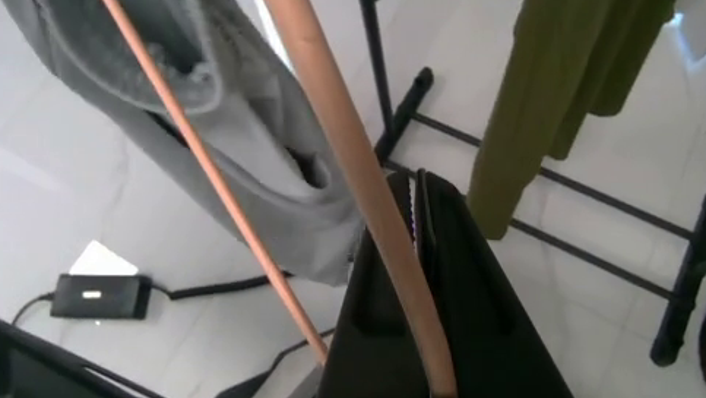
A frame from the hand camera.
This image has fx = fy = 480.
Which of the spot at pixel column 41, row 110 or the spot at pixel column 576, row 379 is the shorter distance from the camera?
spot at pixel column 576, row 379
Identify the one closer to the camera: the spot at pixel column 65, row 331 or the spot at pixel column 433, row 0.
spot at pixel column 65, row 331
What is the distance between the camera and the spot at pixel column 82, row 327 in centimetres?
111.0
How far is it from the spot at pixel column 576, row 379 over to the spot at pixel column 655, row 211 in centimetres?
42.1
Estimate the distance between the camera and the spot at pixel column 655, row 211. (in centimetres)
102.7
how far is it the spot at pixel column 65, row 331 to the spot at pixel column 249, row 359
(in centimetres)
44.8
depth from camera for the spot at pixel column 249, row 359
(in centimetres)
104.5
